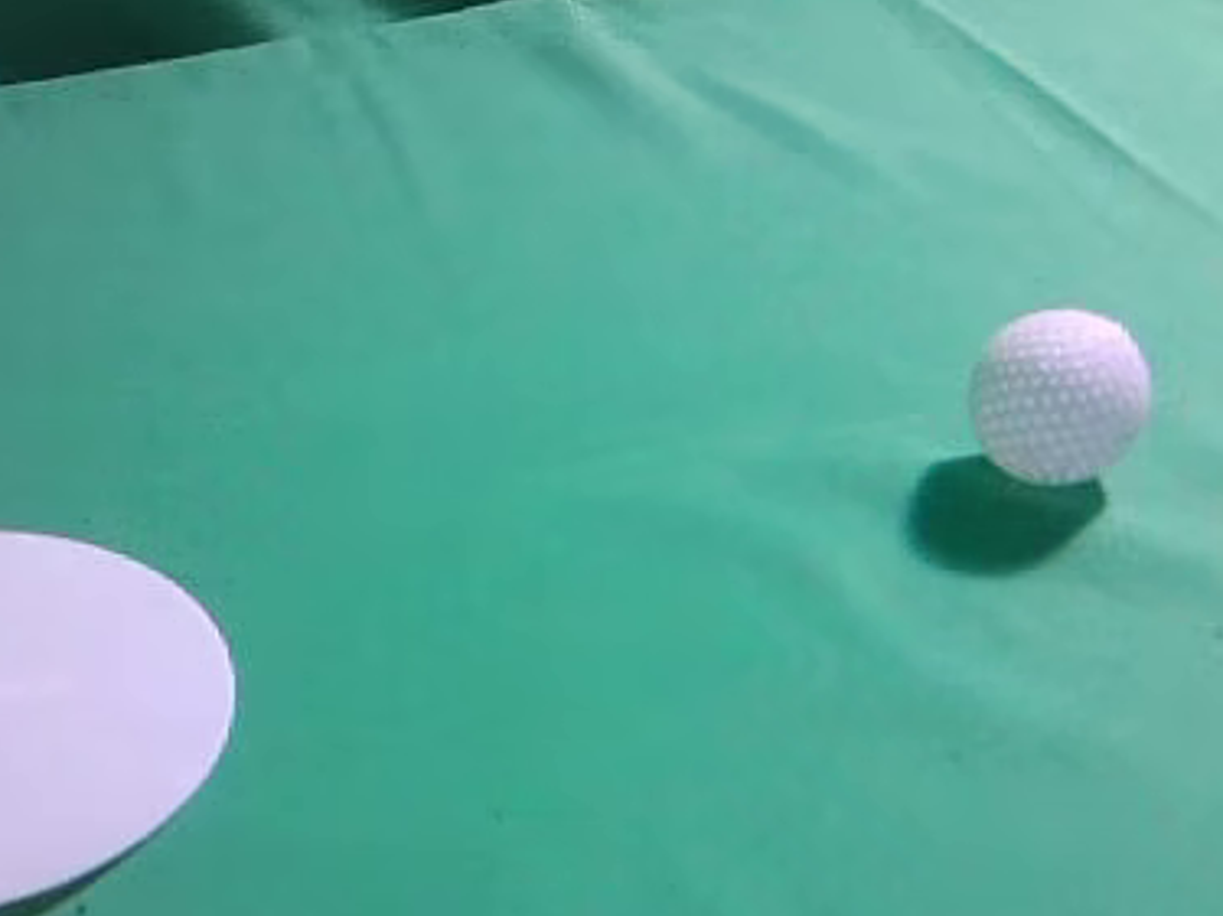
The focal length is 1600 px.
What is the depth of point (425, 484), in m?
0.41
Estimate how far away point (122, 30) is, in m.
0.67
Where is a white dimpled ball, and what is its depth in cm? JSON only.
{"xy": [1058, 392], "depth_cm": 35.6}
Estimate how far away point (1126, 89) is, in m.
0.56
